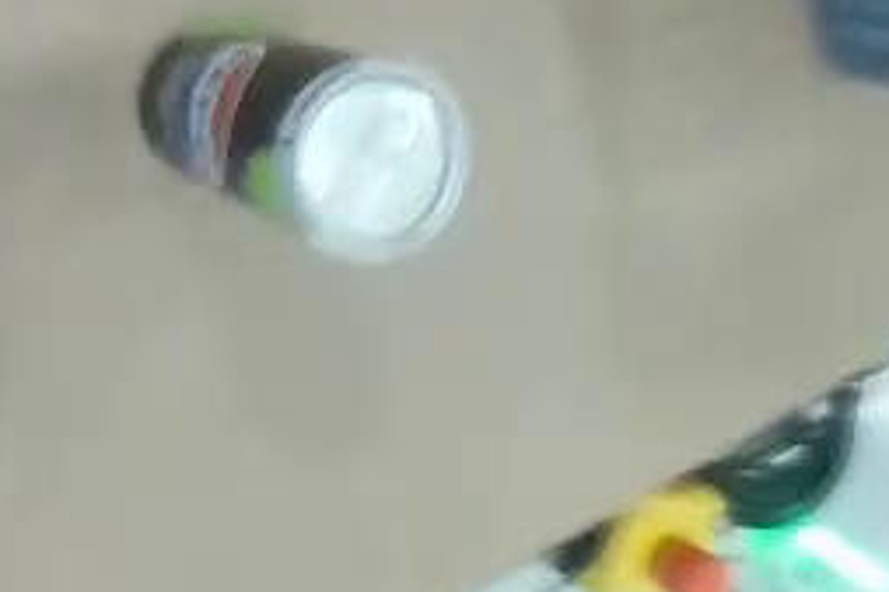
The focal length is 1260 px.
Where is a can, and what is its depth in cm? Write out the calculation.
Position in the image: (337, 141)
Edge pixels: (282, 218), (323, 47)
Apparent size = sqrt((323 - 282)^2 + (218 - 47)^2) = 176 px
Real size: about 4.9 cm
Depth = focal length * real size / apparent size = 1260 * 4.9 / 176 = 35.1 cm
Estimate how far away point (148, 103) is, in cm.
43.6
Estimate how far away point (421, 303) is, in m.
0.520
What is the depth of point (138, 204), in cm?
45.4
